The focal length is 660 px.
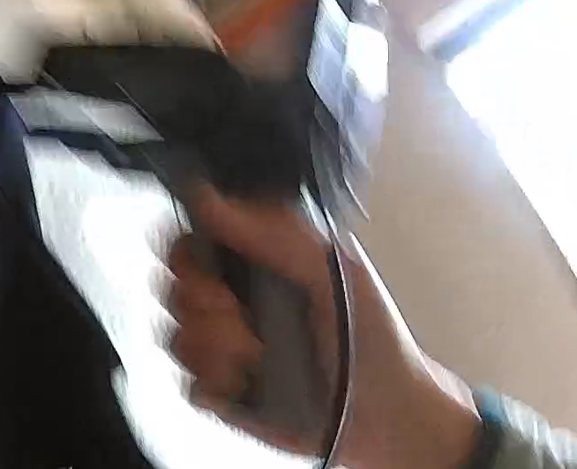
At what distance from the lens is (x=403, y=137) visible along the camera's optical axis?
1.878 metres

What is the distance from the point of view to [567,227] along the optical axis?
192.8 centimetres

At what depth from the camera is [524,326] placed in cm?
174.7

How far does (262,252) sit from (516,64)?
2011 mm

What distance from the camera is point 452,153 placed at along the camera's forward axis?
6.030 feet

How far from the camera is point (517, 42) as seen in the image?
2012 mm

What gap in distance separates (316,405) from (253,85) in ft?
0.400

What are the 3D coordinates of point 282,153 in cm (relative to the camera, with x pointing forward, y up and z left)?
(24.2, 3.0, 0.2)

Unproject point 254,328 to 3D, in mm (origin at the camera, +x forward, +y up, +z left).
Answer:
(243, -35, 12)

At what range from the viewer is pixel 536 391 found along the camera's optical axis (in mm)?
1710

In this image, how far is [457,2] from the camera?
187.3 centimetres

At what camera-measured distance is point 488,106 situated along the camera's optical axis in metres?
2.033

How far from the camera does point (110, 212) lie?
43.9cm

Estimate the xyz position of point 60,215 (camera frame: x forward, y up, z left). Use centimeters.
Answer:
(38.0, 1.3, 13.6)
